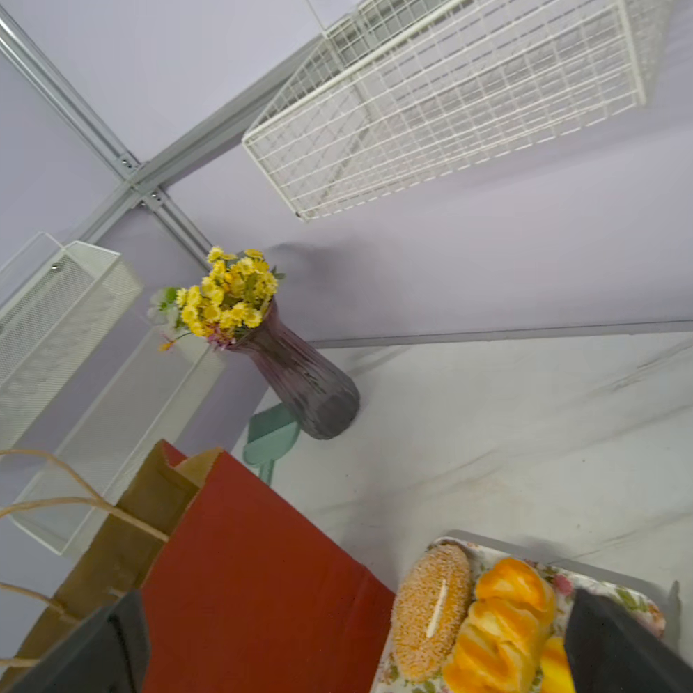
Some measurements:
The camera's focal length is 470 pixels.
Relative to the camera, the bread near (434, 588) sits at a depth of 423 millimeters.
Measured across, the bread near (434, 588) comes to 59 millimeters.
